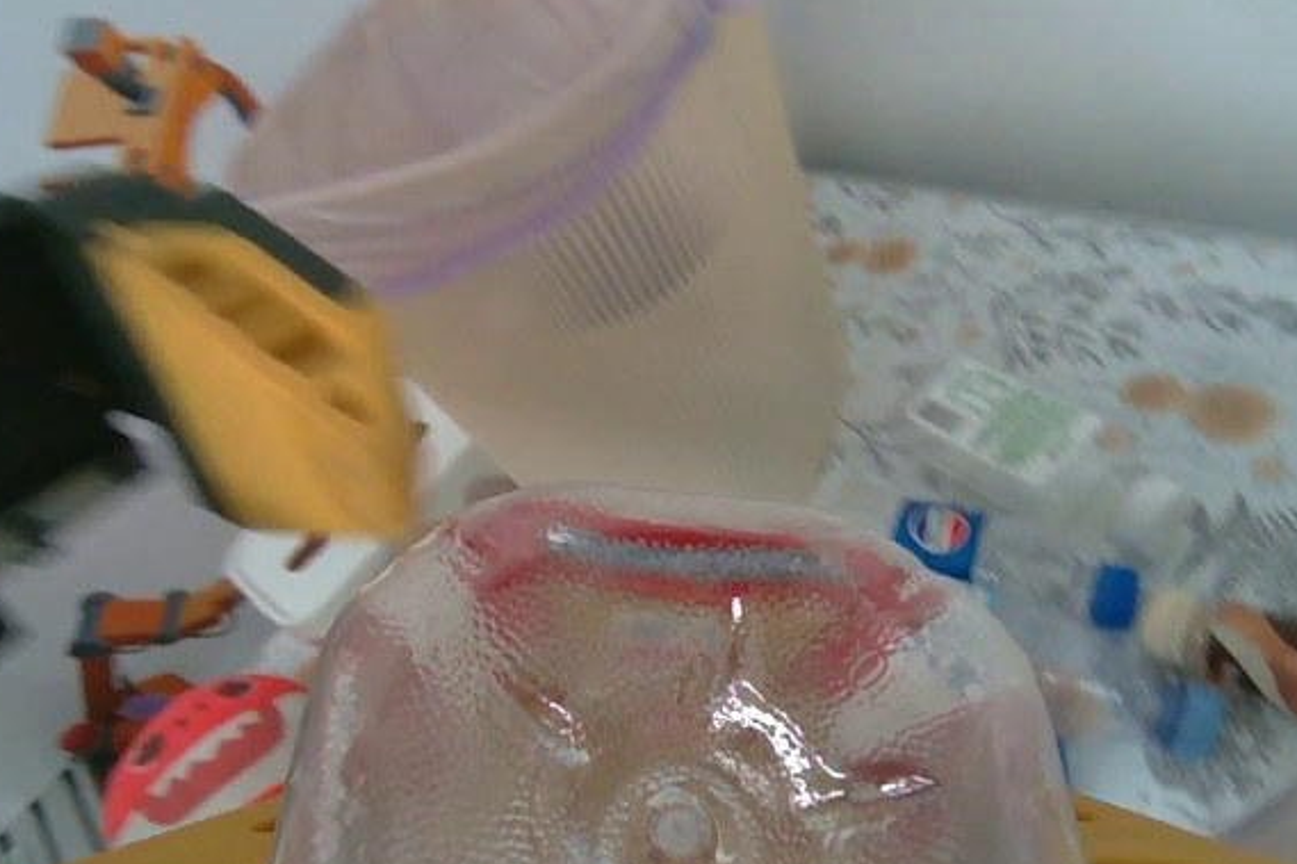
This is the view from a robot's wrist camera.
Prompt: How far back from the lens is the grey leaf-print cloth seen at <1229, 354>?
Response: About 500 mm

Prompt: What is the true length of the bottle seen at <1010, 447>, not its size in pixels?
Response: About 154 mm

